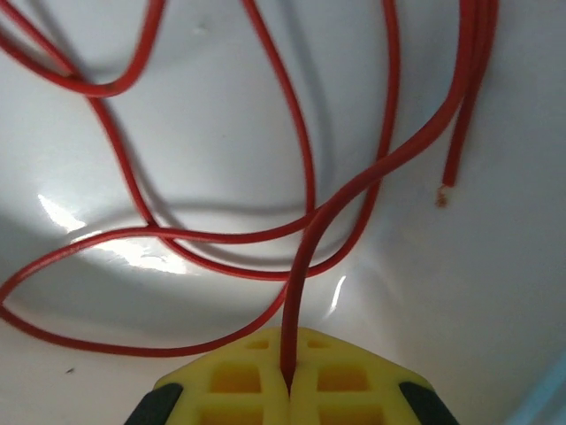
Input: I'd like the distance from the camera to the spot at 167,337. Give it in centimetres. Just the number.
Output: 12.6
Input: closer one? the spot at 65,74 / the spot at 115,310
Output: spot at 65,74
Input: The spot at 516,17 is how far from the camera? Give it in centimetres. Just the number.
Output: 8.9
